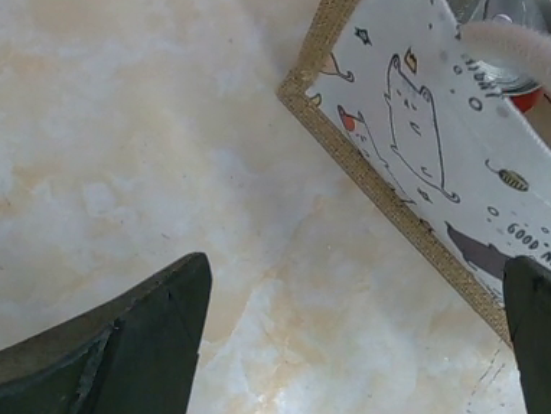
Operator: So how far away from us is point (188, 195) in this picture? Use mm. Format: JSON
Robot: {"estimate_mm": 297}
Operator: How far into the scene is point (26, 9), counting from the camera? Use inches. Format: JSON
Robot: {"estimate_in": 11.8}
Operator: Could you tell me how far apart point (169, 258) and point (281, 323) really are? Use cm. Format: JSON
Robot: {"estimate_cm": 6.6}
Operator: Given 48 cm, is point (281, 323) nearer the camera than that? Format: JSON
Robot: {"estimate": true}
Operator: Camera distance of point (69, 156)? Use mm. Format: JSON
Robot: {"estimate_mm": 292}
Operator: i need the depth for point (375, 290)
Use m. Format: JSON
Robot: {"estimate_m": 0.303}
